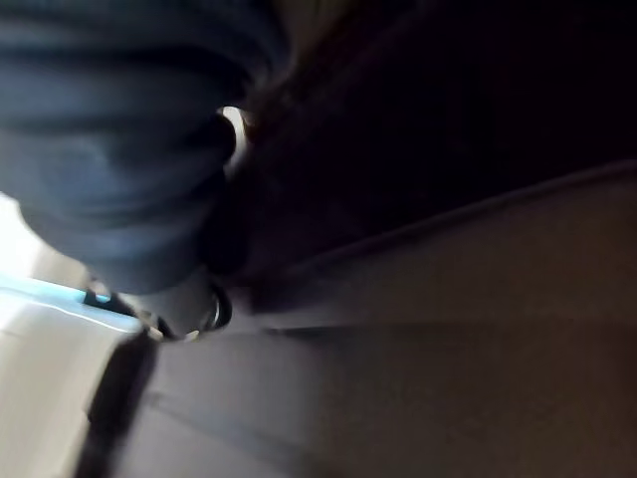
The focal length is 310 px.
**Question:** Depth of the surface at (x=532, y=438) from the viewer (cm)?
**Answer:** About 7.8cm.

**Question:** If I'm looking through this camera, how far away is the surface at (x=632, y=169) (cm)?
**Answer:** About 7.7cm.

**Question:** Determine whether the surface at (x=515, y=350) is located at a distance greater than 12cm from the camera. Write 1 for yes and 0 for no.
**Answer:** 0

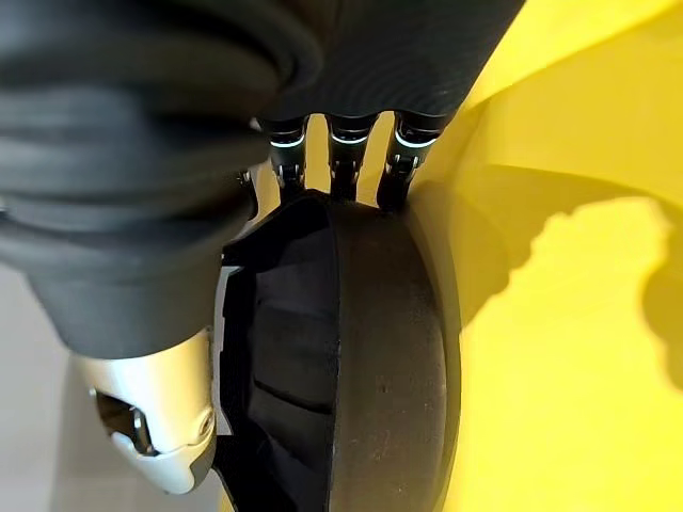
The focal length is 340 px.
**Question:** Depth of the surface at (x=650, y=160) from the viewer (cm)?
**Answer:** About 9.4cm.

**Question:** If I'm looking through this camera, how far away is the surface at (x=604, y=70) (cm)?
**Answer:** About 10.4cm.

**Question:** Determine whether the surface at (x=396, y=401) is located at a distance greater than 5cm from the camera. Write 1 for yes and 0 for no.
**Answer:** 1

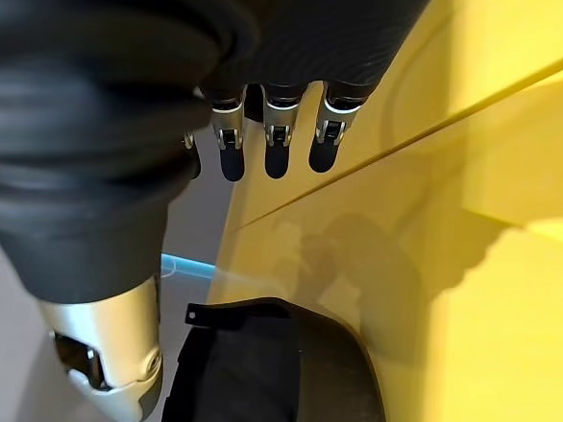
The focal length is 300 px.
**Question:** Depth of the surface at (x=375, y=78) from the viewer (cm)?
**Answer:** About 9.0cm.

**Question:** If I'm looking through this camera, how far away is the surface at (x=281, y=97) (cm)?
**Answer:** About 12.8cm.

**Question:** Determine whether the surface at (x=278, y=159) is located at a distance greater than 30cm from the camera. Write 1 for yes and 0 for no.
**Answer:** 0

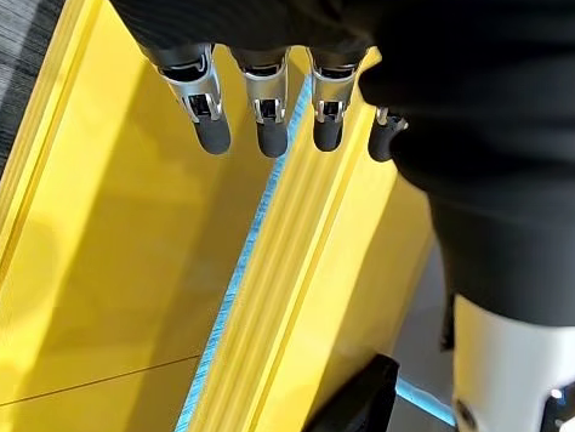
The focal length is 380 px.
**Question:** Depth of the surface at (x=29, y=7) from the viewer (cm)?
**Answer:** About 53.5cm.

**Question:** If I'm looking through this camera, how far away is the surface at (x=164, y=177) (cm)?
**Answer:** About 54.0cm.

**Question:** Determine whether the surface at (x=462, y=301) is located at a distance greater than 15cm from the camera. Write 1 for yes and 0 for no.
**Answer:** 0

